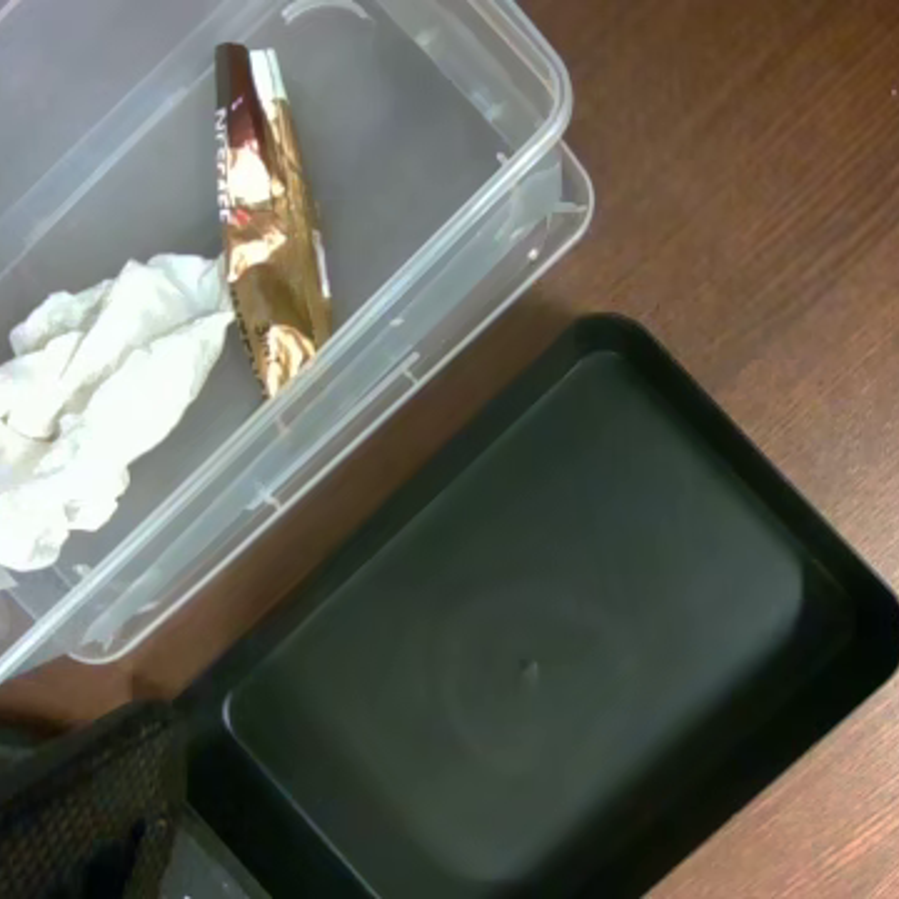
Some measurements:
Would the hand remain short of the white napkin at (x=53, y=415) following a 0.5 meters forward move along its axis? -> No
Would the hand remain short of the gold-brown wrapper at (x=275, y=273) following a 0.1 meters forward move along its axis? -> Yes
Would the hand remain short of the shallow black tray at (x=590, y=633) following a 0.32 meters forward move along its axis? -> No
gripper has to go right for the shallow black tray at (x=590, y=633)? -> Yes
Gripper needs to go left or right to reach the gold-brown wrapper at (x=275, y=273)? Reply in plain English. -> To bring the tool in line with the gold-brown wrapper at (x=275, y=273), nudge it left.
How far must I translate sideways so my jaws align with the white napkin at (x=53, y=415)? I need it in m. Reply in plain English. -> To line the gripper up with the white napkin at (x=53, y=415), it needs to move 0.215 meters left.
